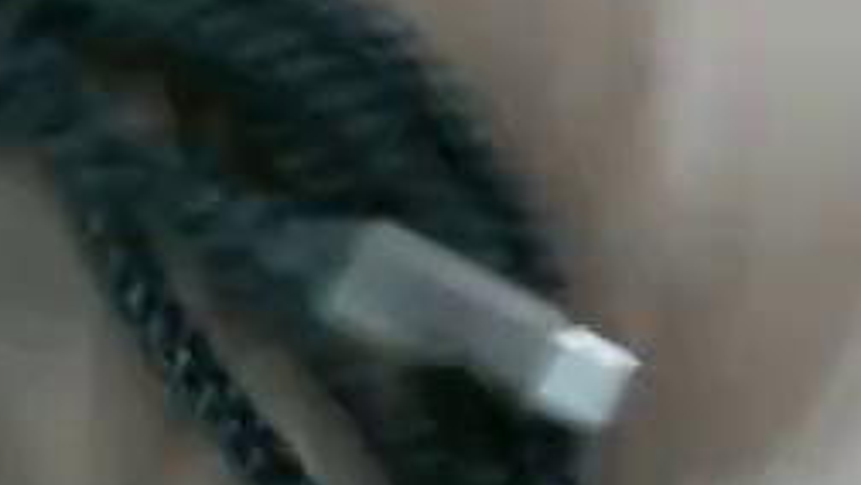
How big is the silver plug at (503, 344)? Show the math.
Actual span ≈ 2.8 cm
Opposite edges: (339, 262), (620, 403)
Span in the image = √((620 − 339)² + (403 − 262)²) = 314 px
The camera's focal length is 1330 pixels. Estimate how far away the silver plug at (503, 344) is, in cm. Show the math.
Distance from the camera = focal length × actual span / span in the image = 1330 × 2.8 / 314 = 11.9 cm
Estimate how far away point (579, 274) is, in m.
0.145
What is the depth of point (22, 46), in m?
0.118
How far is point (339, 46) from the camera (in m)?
0.126
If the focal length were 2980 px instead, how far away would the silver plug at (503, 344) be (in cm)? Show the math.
Distance from the camera = focal length × actual span / span in the image = 2980 × 2.8 / 314 = 26.6 cm
